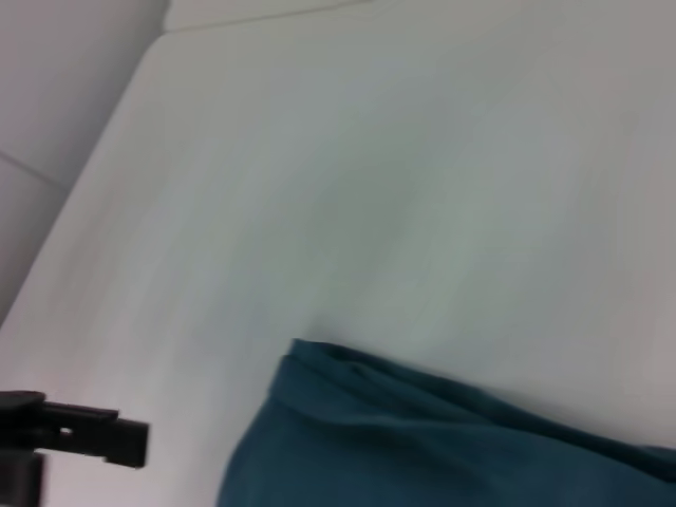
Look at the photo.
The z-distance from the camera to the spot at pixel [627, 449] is 10.3in.
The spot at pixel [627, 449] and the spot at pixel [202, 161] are 17.9in apart.
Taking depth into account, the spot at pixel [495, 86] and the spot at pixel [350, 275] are 6.1in apart.
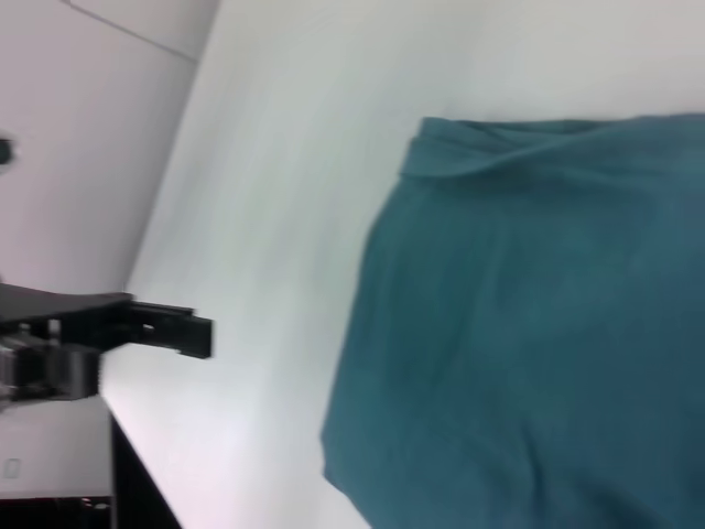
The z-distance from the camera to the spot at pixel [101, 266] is 33.4in.
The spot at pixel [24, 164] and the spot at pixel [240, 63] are 11.4in apart.
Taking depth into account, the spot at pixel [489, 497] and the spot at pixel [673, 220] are 5.5in apart.
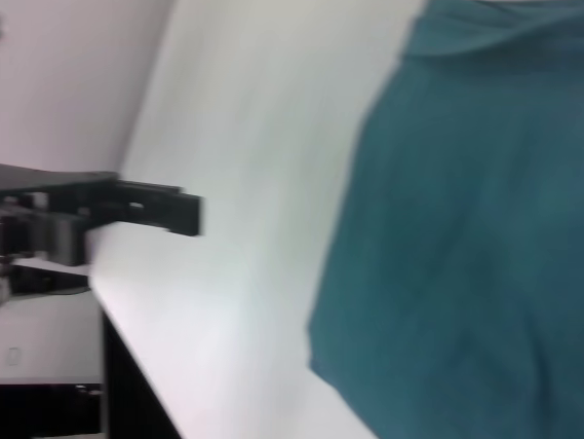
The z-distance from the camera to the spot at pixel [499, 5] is 12.6in.
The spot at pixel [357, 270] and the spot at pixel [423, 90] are 4.0in apart.
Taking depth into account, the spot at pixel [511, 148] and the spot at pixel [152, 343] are 16.1in apart.
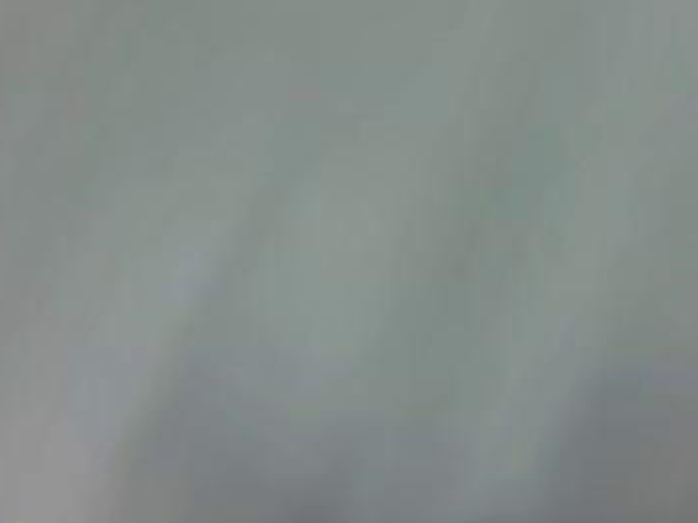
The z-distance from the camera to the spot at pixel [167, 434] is 18.6in.
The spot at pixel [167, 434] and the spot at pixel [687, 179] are 8.8in apart.
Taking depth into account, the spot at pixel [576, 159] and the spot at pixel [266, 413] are 5.7in apart.
